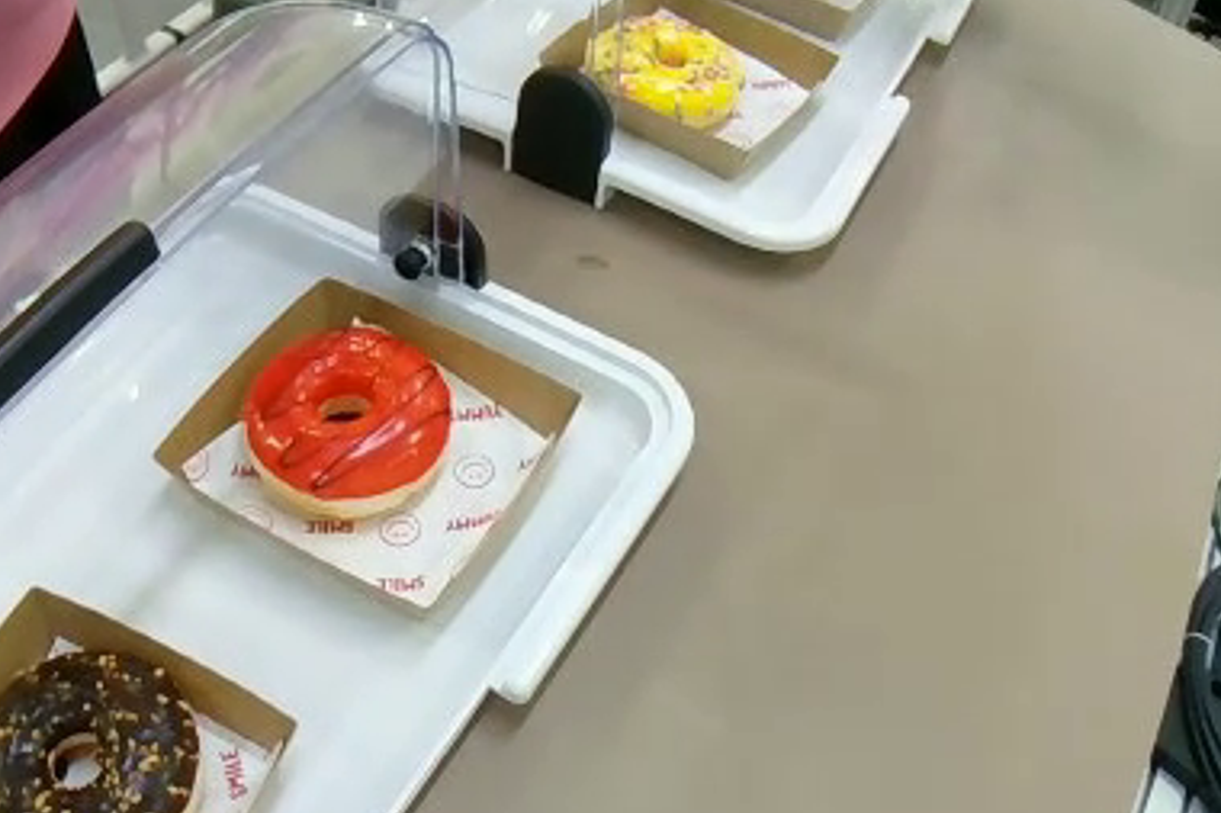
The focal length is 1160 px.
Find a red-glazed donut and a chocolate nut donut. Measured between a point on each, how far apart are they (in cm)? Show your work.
Red-glazed donut: pixel (351, 409), depth ≈ 50.3 cm
Chocolate nut donut: pixel (88, 747), depth ≈ 41.9 cm
Gap across the image ≈ 16.5 cm
Depth gap = 50.3 − 41.9 = 8.4 cm
Straight-line distance = √(gap across the image² + depth gap²) = √(16.5² + 8.4²) = 18.5 cm
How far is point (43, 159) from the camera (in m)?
0.373
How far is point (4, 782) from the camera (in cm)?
40.7
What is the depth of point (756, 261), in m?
0.602
